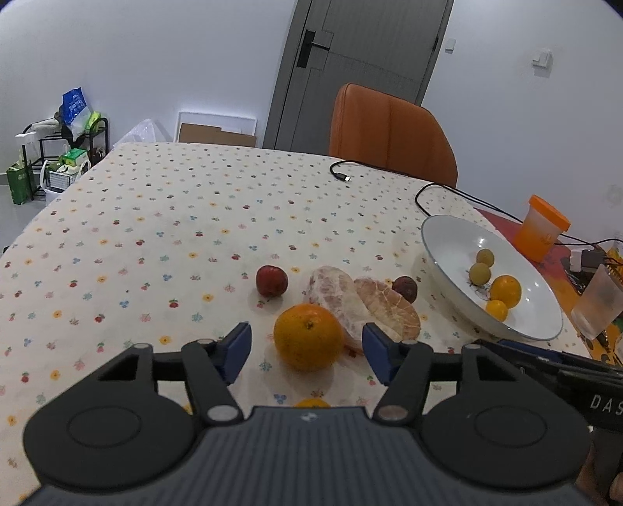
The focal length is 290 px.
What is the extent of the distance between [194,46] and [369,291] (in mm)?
1626

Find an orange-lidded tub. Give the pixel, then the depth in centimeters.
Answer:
(541, 228), 40.2 centimeters

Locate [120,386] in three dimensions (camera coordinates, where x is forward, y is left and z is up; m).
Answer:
(0.061, 0.051, -0.034)

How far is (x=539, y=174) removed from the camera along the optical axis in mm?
781

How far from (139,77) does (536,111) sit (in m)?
1.929

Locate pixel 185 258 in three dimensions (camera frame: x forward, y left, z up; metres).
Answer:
(0.224, 0.101, 0.002)

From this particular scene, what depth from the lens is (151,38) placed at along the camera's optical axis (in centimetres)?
104.5

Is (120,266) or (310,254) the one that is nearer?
(120,266)

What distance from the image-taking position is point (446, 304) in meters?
0.257

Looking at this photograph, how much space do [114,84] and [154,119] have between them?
0.362 m

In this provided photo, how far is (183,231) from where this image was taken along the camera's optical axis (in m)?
0.250

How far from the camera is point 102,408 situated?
0.166 feet

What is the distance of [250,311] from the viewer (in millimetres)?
199

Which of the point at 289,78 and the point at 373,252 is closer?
the point at 373,252

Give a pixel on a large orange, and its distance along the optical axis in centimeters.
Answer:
[308, 343], 15.6 centimeters

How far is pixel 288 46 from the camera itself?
123.4cm

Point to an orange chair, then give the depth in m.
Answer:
(389, 129), 0.677 m

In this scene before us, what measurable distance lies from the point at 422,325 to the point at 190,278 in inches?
7.52

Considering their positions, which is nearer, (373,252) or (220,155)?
(373,252)

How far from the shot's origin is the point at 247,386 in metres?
0.154

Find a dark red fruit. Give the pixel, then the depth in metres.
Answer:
(405, 288), 0.232 metres
